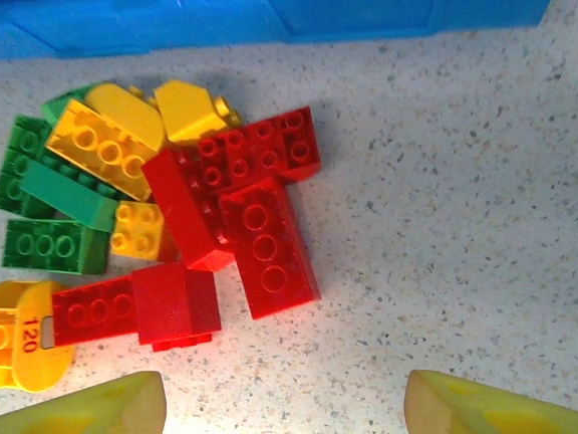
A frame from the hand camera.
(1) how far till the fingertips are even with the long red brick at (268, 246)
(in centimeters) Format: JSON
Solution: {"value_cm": 10}
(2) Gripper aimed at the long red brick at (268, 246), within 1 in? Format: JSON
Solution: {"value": true}
